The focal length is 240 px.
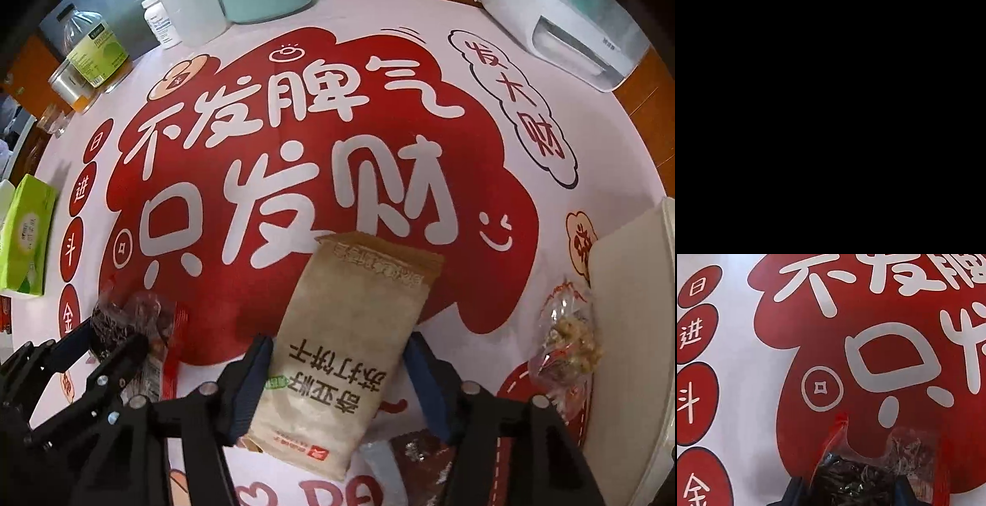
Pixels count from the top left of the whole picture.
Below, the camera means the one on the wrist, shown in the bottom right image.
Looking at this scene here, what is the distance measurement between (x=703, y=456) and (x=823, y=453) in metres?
0.086

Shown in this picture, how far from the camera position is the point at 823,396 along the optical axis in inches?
5.71

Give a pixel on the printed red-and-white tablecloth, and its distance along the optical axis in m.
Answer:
(753,399), 0.149 m

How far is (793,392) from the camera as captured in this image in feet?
0.487

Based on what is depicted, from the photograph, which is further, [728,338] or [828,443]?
[728,338]

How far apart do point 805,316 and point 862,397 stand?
7.5 centimetres

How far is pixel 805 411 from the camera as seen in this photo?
0.142 meters

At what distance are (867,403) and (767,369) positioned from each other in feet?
0.228

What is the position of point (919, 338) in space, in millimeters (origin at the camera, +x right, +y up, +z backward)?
(60, 30, -157)

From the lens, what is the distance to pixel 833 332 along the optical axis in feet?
0.540

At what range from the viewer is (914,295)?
0.572 ft

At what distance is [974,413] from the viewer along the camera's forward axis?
0.428 ft

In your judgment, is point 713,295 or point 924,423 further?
point 713,295

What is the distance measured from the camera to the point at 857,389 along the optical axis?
145mm

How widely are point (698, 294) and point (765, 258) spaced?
75 mm

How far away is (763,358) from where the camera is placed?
0.532 ft

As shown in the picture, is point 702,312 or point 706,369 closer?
point 706,369

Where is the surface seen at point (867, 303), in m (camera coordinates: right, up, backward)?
(0.026, 0.058, -0.174)
